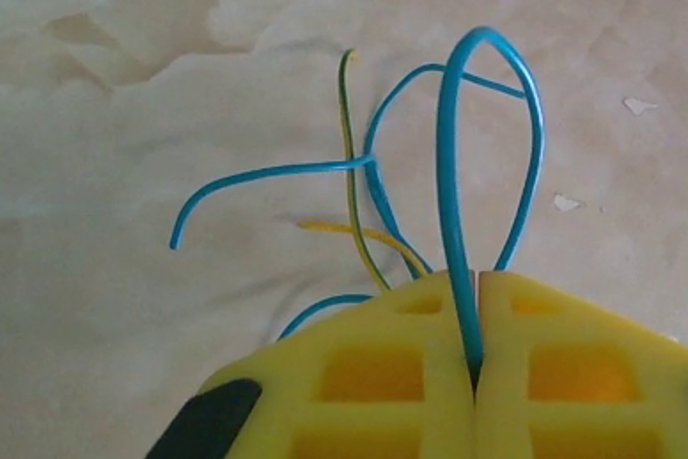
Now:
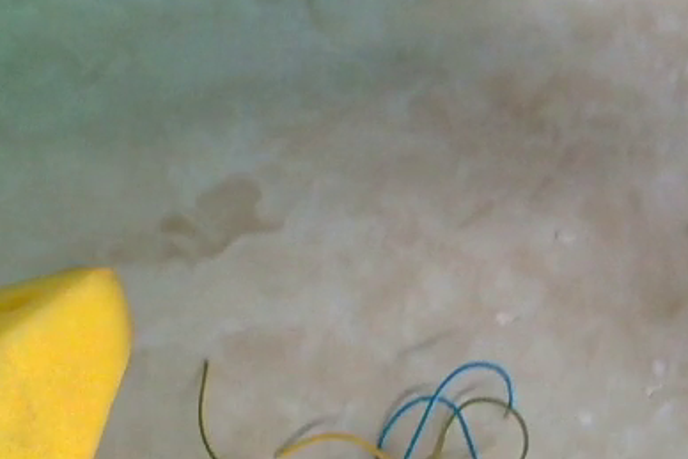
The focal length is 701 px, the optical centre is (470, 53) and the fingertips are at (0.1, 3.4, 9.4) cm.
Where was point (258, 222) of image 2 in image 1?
[213, 39]
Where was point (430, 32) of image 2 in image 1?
out of view
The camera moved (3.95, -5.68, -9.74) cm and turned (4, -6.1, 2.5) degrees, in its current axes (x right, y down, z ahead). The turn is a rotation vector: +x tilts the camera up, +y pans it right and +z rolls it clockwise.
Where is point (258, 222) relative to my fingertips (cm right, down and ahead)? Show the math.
Same point in image 1: (213, 39)
Lens distortion: small
Without the rotation = (213, 39) rotated by (-4, 6.1, -2.5) degrees = (295, 97)
Shift in y = 97 − 222 = -125 px
Pixels from centre = 97 − 53 = 44 px
Depth = (focal length × move down − pixels from centre × move ahead) ÷ shift = (701 × (-5.68) − 44 × (-9.74)) ÷ (-125) = (-3981.68 − (-428.56)) ÷ (-125) = -3553.12 ÷ (-125) = 28.4 cm
Right of the camera = (x − centre x) × depth ÷ focal length = (258 − 470) × 28.4 ÷ 701 = -8.6 cm
Down from the camera = (y − centre y) × depth ÷ focal length = (222 − 53) × 28.4 ÷ 701 = 6.8 cm
From the fingertips = (right, down, depth) − fingertips = (-8.6, 6.8, 28.4) − (0.1, 3.4, 9.4) = (-8.7, 3.4, 19.0) cm
Would closing now pinch that exact spot? no
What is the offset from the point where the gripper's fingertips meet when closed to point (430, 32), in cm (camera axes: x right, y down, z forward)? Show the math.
Same point in image 1: out of view, so can't triangulate
Estimated depth ≈ 35.6 cm
Right of the camera = (x − centre x) × depth ÷ focal length = (430 − 470) × 35.6 ÷ 701 = -2.0 cm
Down from the camera = (y − centre y) × depth ÷ focal length = (32 − 53) × 35.6 ÷ 701 = -1.1 cm
From the fingertips = (right, down, depth) − fingertips = (-2.0, -1.1, 35.6) − (0.1, 3.4, 9.4) = (-2.1, -4.5, 26.2) cm
Would closing now pinch that exact spot? no
